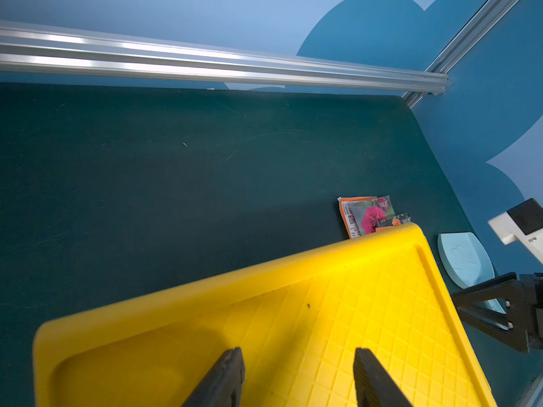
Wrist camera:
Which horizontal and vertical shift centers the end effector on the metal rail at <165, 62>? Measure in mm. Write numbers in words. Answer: Left: one hundred eighty-four millimetres; up: one hundred twenty-one millimetres
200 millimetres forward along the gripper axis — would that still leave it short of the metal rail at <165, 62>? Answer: Yes
